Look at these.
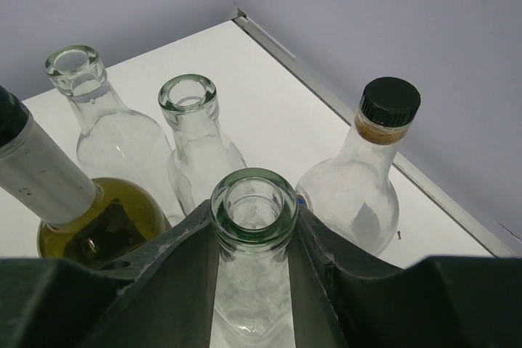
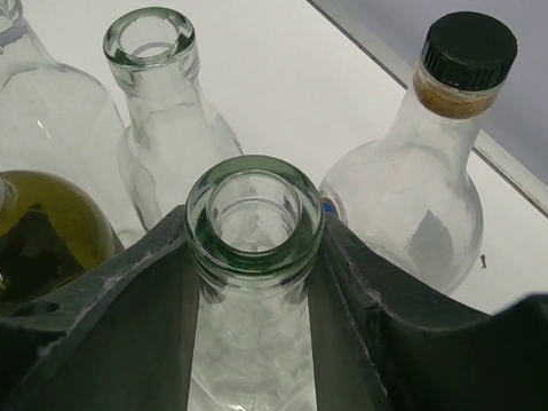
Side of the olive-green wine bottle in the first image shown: left.
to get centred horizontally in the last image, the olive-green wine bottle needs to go right.
